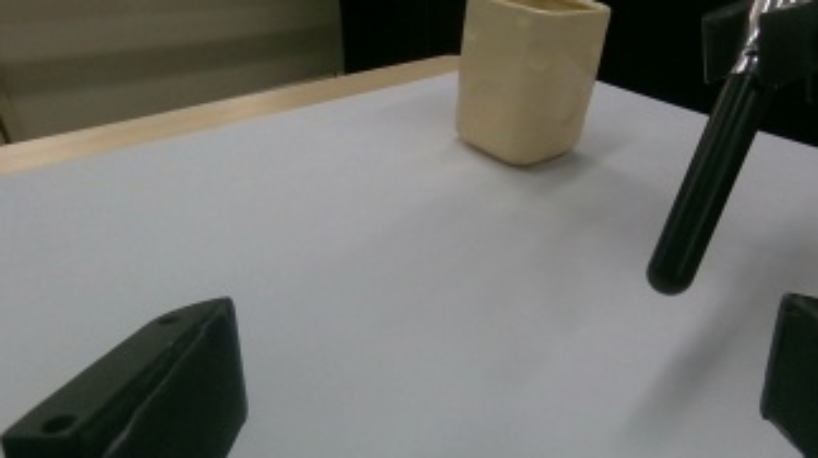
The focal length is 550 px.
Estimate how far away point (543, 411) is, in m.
0.225
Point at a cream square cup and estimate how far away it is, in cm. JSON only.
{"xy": [535, 29], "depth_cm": 34.7}
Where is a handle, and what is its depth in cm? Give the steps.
Location: (745, 97)
Endpoints: (661, 289), (753, 78)
Size in the image = √((753 - 661)² + (289 - 78)²) = 230 px
True size ≈ 7.9 cm
Distance = focal length · true size / size in the image = 550 · 7.9 / 230 = 18.9 cm
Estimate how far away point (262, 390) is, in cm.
21.9
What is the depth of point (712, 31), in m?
0.194
